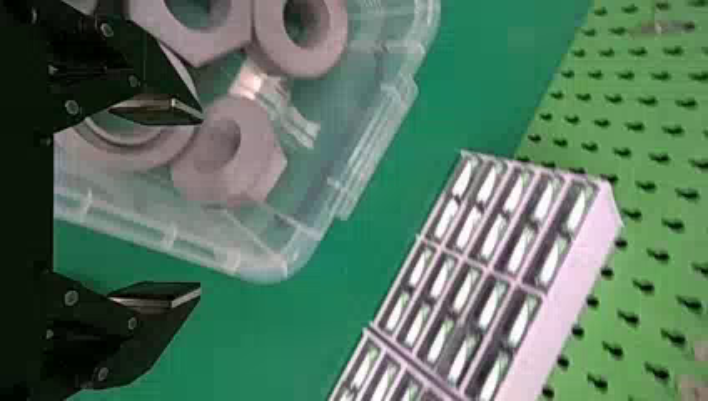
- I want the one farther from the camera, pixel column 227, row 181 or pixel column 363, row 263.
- pixel column 363, row 263
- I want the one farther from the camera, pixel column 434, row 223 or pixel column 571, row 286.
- pixel column 434, row 223
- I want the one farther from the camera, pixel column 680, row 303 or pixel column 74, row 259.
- pixel column 680, row 303
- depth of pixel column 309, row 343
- 20.5 inches
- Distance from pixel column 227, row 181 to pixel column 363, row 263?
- 11.7 inches
